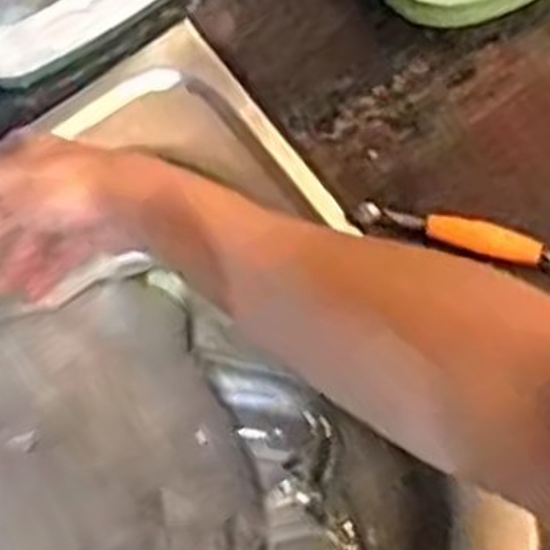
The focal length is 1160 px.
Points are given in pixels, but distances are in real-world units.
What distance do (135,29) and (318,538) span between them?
33.0cm

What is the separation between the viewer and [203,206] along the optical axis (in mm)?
522

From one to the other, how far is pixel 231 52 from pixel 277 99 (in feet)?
0.148

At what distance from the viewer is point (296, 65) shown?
73.0 centimetres

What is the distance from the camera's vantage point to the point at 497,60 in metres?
0.723

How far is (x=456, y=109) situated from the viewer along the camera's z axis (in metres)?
0.716

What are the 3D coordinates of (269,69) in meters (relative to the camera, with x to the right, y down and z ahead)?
(-0.003, -0.129, 0.729)

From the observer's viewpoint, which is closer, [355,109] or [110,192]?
[110,192]

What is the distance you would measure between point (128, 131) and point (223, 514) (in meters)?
0.235

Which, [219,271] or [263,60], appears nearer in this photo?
[219,271]

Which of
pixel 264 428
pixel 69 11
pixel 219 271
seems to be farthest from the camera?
pixel 264 428

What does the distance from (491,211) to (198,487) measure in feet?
0.781

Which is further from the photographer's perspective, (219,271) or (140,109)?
(140,109)

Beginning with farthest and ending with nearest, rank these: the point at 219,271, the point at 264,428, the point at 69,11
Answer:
1. the point at 264,428
2. the point at 69,11
3. the point at 219,271

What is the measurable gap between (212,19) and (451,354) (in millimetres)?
359

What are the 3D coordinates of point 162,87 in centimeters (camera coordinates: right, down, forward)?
(-6.9, -11.5, 70.2)

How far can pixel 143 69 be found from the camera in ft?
2.346

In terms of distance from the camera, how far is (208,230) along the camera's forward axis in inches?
20.60

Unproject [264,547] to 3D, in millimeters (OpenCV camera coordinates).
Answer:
(-7, 158, 698)

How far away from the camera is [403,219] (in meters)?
0.689

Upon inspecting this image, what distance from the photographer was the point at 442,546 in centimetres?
70.5

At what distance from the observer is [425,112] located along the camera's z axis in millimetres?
716

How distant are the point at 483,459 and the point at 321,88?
33.7cm
